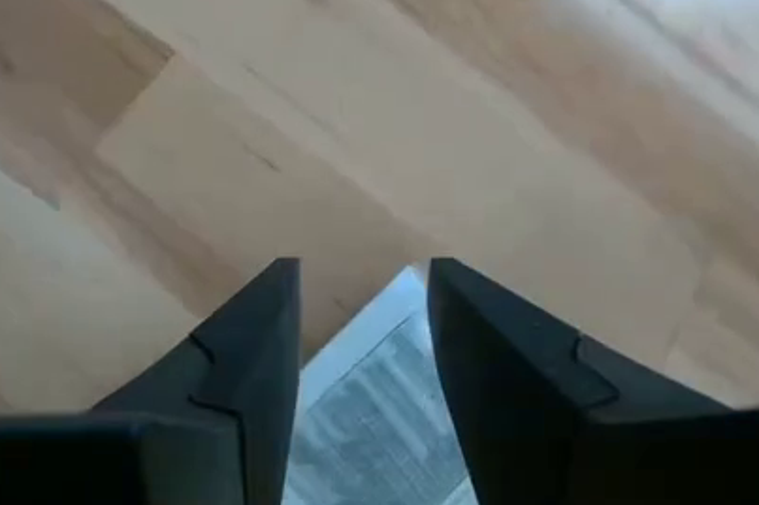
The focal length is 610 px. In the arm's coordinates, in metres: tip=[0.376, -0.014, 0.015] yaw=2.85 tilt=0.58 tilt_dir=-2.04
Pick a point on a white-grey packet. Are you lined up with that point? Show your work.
White-grey packet: pixel (362, 383)
Where the gripper would land: (347, 284)
Gap right in the image ≈ 0.003 m
Gap up in the image ≈ -0.022 m
Image right, in the arm's axes = (cos(yaw), sin(yaw)) = (cos(2.85), sin(2.85)) = (-0.958, 0.287)
Image up, in the arm's axes = (-sin(yaw), cos(yaw)) = (-0.287, -0.958)
Move = gap right × image right + gap up × image up = 0.003 × (-0.958, 0.287) + (-0.022) × (-0.287, -0.958) = (0.003, 0.022) m
Target = tip + move = (0.376, -0.014) + (0.003, 0.022) = (0.379, 0.008) m
Length of the move = √(0.003² + 0.022²) = 0.022 m
Lined up (within 0.02 m)? 0.022 ≥ 0.02, so no
